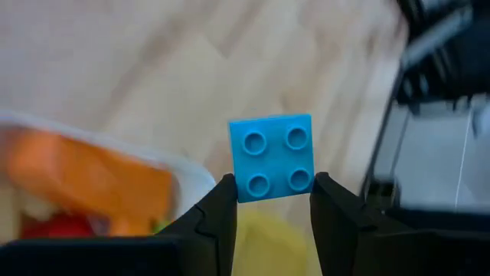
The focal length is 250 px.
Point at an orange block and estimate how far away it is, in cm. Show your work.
Pixel: (94, 180)
Edges: (10, 151), (167, 214)
Size in the image = sqrt((167 - 10)**2 + (214 - 151)**2) = 169 px
Real size ~ 10.0 cm
Depth = focal length * real size / size in the image = 250 * 10.0 / 169 = 14.8 cm
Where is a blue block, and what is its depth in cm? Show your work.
Pixel: (271, 142)
Edges: (269, 117), (278, 196)
Size in the image = sqrt((278 - 269)**2 + (196 - 117)**2) = 80 px
Real size ~ 3.1 cm
Depth = focal length * real size / size in the image = 250 * 3.1 / 80 = 9.7 cm
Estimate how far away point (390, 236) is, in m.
0.053
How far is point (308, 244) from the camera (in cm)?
34.1
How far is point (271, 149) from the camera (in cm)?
9.4
